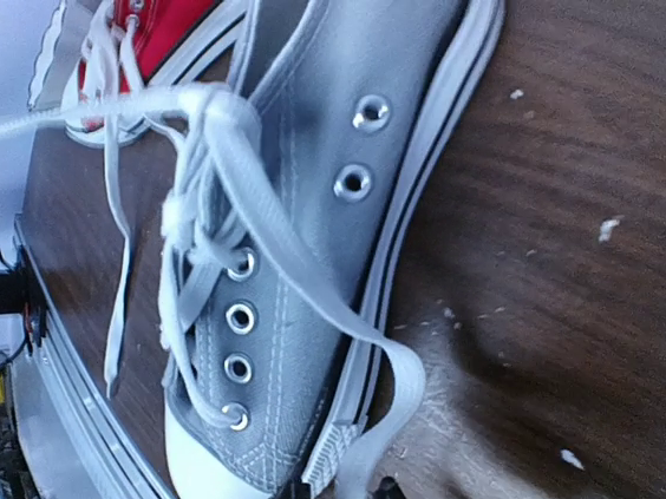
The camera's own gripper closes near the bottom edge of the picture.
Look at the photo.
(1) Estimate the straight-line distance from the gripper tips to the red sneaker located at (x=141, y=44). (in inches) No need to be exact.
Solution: 9 in.
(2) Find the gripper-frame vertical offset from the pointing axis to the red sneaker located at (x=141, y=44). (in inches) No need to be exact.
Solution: 5 in up.
